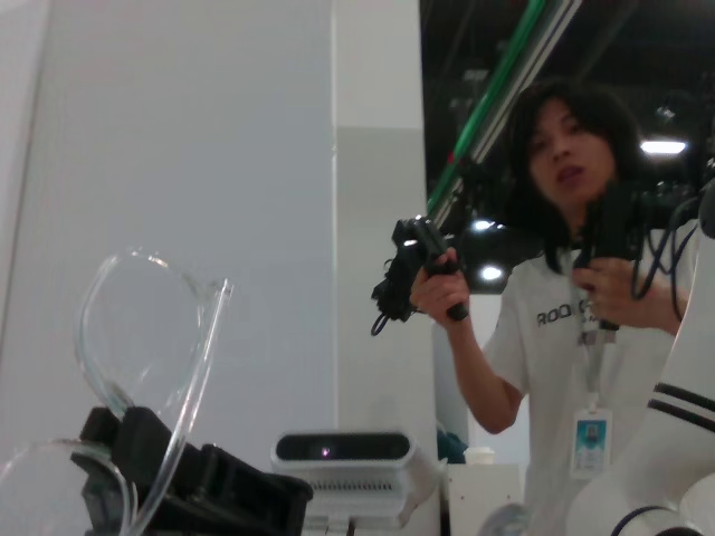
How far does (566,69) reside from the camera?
4.838 m

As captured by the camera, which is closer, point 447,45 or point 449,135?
point 447,45

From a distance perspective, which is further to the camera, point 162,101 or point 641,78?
point 641,78

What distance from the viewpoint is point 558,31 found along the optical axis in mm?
3659

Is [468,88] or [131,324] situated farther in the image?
[468,88]

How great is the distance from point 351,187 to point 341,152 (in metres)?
0.112

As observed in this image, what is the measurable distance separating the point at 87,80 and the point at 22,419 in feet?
1.385

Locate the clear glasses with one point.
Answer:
(145, 335)

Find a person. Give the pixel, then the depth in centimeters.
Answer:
[571,335], 109.8 centimeters

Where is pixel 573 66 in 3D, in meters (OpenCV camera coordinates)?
(1.559, -1.430, 4.782)

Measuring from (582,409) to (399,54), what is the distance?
1.383 m

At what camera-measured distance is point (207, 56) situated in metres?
0.890

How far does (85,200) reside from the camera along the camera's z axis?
32.25 inches

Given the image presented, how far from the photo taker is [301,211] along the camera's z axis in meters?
0.835

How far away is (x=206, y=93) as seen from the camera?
2.866 feet

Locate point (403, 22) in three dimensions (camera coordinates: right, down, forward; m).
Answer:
(0.168, -0.774, 2.129)

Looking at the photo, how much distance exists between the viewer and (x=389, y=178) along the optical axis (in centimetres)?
197.7

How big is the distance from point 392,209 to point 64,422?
4.366 ft

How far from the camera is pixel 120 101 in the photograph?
863mm
